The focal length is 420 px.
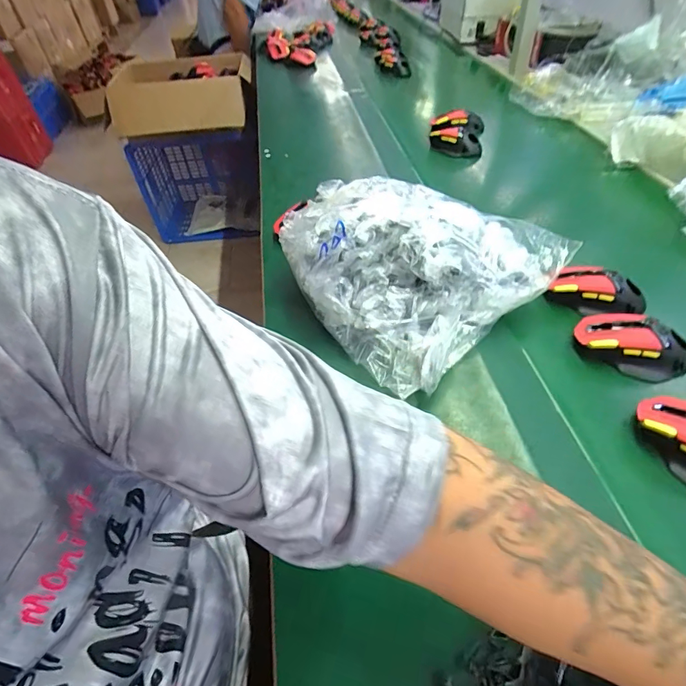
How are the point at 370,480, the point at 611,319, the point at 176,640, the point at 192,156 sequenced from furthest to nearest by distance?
the point at 192,156, the point at 611,319, the point at 176,640, the point at 370,480

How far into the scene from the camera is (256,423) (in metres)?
0.193

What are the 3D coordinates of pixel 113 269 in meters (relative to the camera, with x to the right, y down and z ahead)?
(-0.100, -0.032, 0.185)

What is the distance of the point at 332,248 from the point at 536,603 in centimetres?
39.8

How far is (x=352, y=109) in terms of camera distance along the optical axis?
113.7 centimetres

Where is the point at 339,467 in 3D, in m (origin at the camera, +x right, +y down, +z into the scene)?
(-0.002, 0.062, 0.205)

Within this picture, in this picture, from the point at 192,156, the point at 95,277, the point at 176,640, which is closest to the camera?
the point at 95,277

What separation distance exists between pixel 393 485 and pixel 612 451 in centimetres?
31.1

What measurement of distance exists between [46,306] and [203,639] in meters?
0.297

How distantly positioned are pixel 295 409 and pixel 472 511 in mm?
101

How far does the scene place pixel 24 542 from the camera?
0.189 meters

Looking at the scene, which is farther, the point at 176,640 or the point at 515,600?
the point at 176,640

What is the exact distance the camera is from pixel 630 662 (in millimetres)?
189

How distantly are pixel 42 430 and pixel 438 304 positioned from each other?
1.281 feet

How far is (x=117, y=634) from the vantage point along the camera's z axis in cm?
26.4

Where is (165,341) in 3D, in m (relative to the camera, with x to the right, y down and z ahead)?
(-0.082, 0.000, 0.194)

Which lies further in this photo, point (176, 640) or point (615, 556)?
point (176, 640)

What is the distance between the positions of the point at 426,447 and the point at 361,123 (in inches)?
41.27

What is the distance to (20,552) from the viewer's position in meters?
0.191

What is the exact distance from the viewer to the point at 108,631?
0.263 meters

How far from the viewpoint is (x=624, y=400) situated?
0.439m

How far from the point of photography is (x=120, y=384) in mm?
184

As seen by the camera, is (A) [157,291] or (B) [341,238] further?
(B) [341,238]
